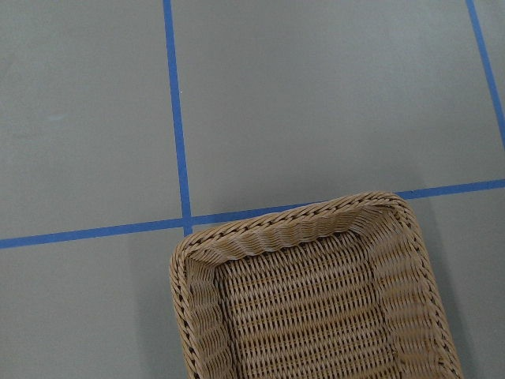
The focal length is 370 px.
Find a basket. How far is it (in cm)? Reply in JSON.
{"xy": [316, 316], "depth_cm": 39.5}
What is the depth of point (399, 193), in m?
0.441
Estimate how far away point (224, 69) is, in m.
0.467
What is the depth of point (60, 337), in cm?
39.5
